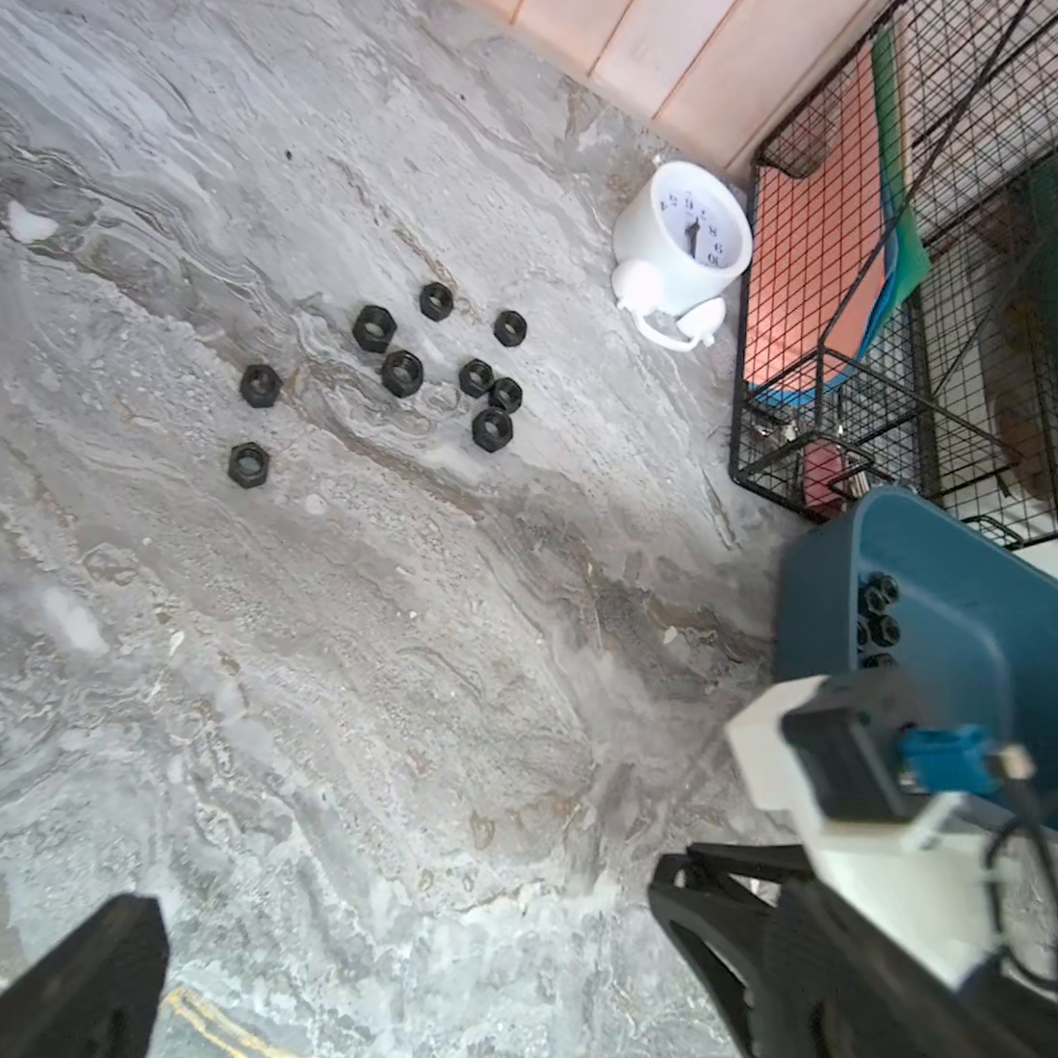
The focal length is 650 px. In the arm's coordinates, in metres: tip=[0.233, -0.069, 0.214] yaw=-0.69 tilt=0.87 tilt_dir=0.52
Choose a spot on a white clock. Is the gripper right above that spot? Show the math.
White clock: at (684, 229)
Where the gripper would land: (284, 824)
Error right in the image: about 0.228 m
Error up in the image: about 0.345 m
Image right, in the arm's axes = (cos(yaw), sin(yaw)) = (cos(-0.69), sin(-0.69)) = (0.771, -0.637)
Image up, in the arm's axes = (-sin(yaw), cos(yaw)) = (0.637, 0.771)
Move = error right * image right + error up * image up = 0.228 * (0.771, -0.637) + 0.345 * (0.637, 0.771) = (0.396, 0.121) m
Target = tip + move = (0.233, -0.069) + (0.396, 0.121) = (0.629, 0.052) m
Length of the move = sqrt(0.396^2 + 0.121^2) = 0.414 m
Lined up (within 0.02 m)? 0.414 >= 0.02, so no
